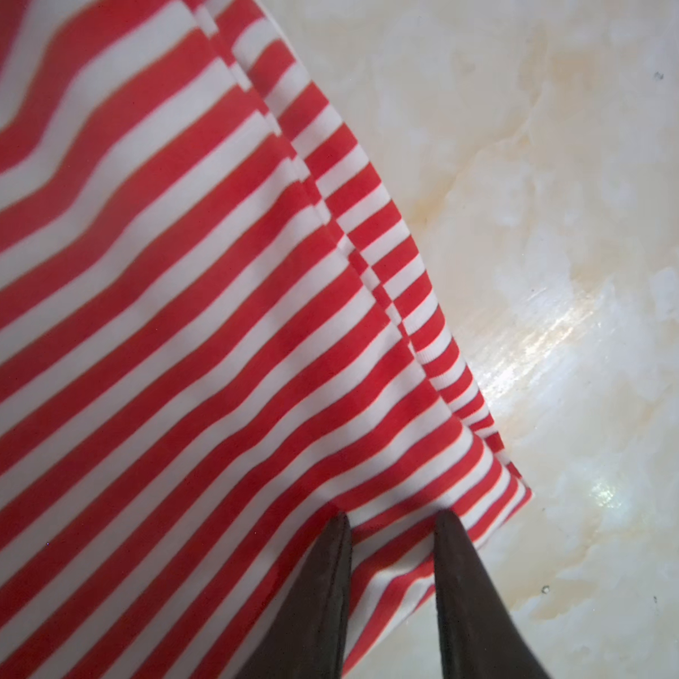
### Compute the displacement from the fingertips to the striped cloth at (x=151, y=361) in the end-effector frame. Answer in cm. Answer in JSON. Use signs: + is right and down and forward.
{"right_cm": -4.7, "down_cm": -4.8, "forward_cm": 0.3}

